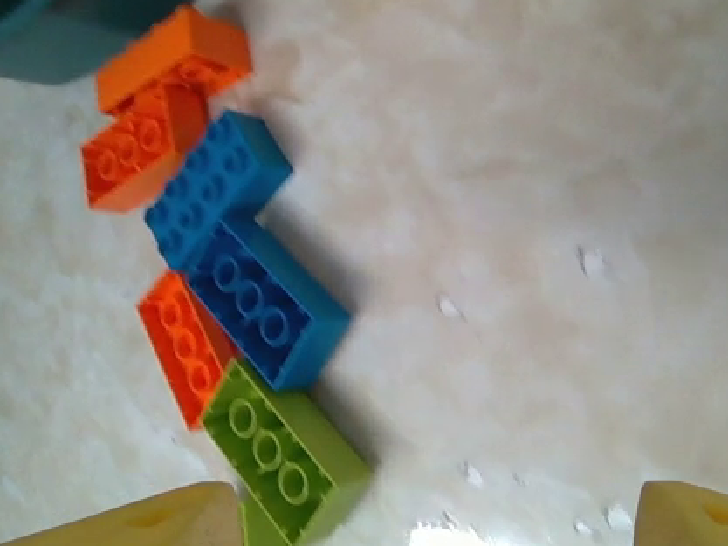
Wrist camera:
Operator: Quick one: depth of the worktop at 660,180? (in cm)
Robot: 18.5
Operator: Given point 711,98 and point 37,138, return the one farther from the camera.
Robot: point 37,138
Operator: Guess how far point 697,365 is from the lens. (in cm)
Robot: 17.7
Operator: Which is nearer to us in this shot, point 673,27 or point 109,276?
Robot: point 673,27
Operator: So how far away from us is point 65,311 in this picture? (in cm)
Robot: 37.3
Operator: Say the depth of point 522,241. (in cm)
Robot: 21.1
